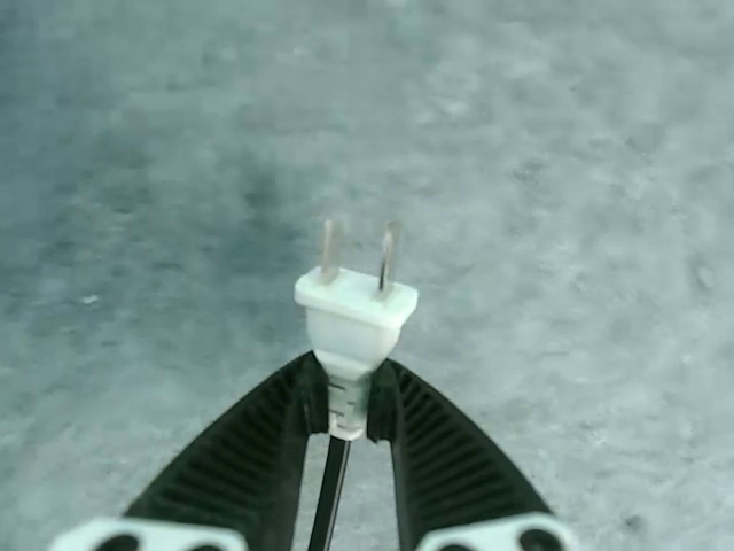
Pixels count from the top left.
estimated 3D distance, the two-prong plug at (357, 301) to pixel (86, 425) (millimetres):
96
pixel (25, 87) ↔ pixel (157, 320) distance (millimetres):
64
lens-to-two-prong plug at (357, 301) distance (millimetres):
102
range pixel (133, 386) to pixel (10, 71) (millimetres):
84
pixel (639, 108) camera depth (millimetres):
141
